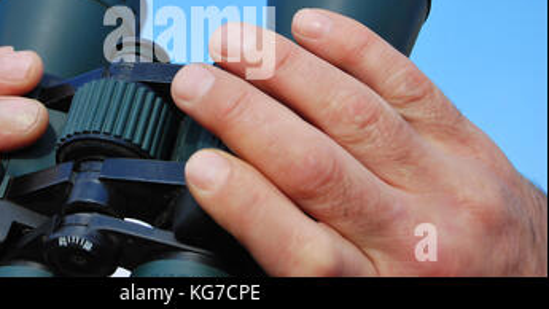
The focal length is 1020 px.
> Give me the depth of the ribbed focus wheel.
approximately 34.5 centimeters
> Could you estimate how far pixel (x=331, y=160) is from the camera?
approximately 29.2 centimeters
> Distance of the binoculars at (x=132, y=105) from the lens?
approximately 34.6 centimeters
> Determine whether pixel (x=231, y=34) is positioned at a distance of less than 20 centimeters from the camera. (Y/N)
N
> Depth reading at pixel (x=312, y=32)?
approximately 32.1 centimeters
